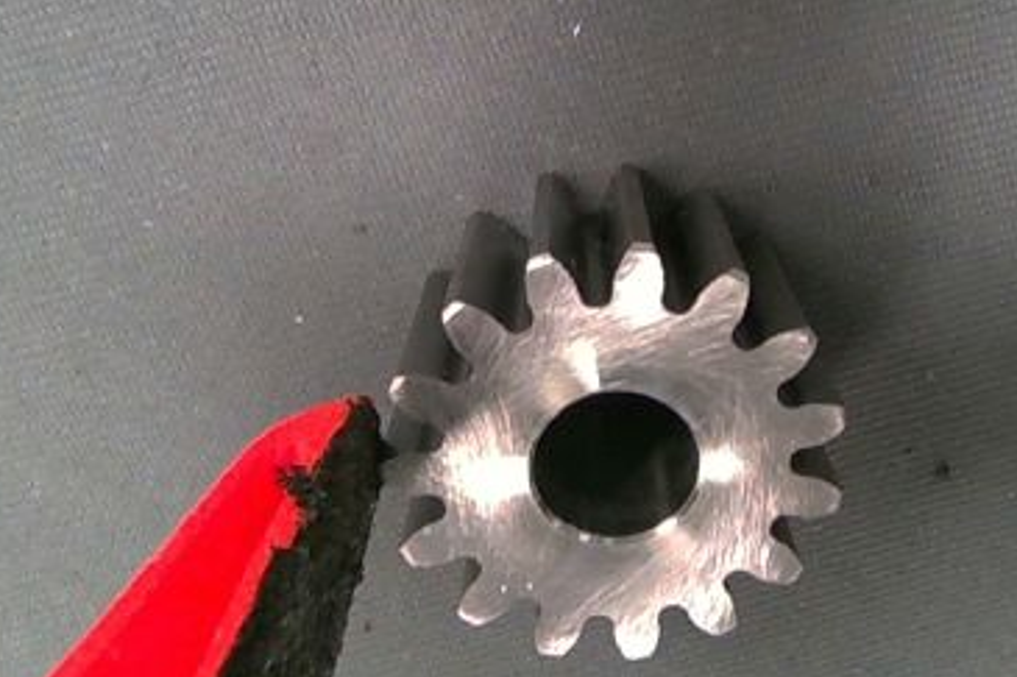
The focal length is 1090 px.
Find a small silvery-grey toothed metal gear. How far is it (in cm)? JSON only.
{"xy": [597, 377], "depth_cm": 9.2}
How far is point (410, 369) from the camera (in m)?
0.091
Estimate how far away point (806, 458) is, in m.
0.101
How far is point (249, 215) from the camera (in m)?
0.112
